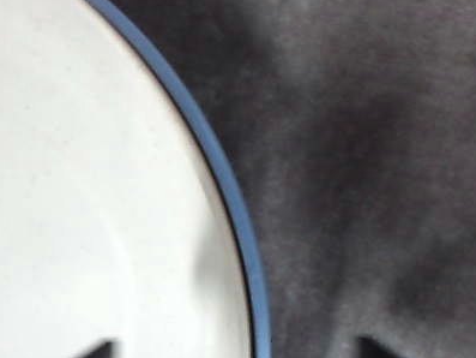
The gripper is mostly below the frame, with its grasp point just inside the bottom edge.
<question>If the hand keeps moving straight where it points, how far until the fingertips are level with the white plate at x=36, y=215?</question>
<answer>40 mm</answer>
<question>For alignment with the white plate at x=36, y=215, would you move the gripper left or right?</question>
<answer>left</answer>
